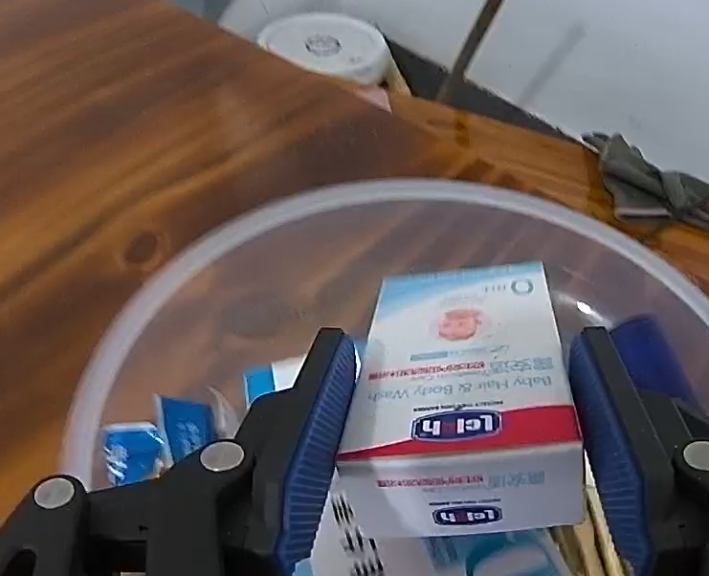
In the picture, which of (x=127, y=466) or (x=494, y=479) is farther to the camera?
(x=127, y=466)

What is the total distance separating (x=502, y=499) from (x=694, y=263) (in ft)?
2.302

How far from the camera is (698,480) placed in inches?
2.68

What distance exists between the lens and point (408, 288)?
14.5cm

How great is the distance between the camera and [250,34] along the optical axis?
132.7 centimetres

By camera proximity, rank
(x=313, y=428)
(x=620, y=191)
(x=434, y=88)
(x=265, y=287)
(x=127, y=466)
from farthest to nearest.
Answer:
1. (x=434, y=88)
2. (x=620, y=191)
3. (x=265, y=287)
4. (x=127, y=466)
5. (x=313, y=428)

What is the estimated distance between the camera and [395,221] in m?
0.232

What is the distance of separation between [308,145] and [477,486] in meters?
0.236

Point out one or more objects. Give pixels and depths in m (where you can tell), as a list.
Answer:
- clear plastic bowl (162, 320)
- white baby-wash box (468, 387): 0.109 m

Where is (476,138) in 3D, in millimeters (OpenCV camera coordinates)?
(186, -228, 864)

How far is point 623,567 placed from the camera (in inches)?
5.78

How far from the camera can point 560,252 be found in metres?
0.222

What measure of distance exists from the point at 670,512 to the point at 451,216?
0.574ft

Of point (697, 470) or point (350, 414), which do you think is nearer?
point (697, 470)

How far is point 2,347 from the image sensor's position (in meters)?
0.214

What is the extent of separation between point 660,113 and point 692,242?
0.447m

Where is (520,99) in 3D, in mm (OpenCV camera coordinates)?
(371, -421, 1237)

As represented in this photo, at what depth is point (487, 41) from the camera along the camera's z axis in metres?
1.202
